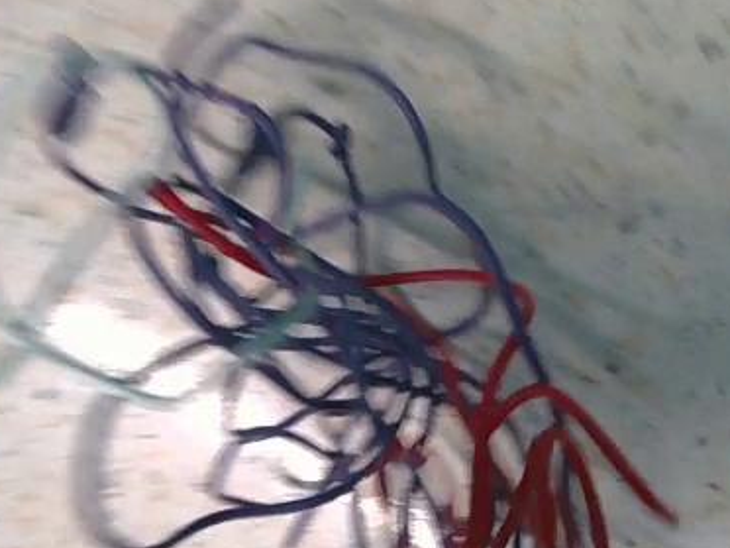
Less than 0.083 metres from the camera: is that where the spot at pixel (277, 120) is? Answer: no
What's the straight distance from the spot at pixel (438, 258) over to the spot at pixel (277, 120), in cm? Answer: about 4.2 centimetres
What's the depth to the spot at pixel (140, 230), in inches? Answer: about 6.5 inches
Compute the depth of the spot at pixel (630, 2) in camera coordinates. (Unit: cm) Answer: about 13.7 centimetres
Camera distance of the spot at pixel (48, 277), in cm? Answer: about 17.0 centimetres
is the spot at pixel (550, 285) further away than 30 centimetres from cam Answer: no
